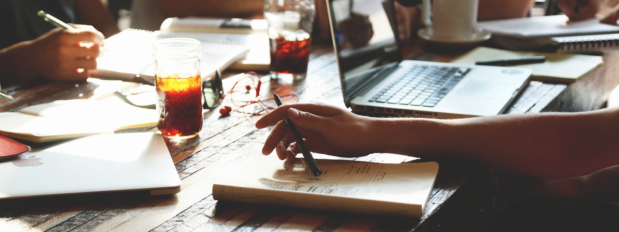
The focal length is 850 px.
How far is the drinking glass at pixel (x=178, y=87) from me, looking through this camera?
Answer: 101.5 cm.
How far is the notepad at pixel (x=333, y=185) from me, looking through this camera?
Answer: 87.4 cm.
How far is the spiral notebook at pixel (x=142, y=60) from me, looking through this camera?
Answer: 132.5 cm.
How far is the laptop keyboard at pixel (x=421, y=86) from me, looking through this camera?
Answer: 122.4 cm.
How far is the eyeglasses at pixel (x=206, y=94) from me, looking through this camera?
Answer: 114.1 cm.
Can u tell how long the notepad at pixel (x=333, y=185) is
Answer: 22.1 cm.
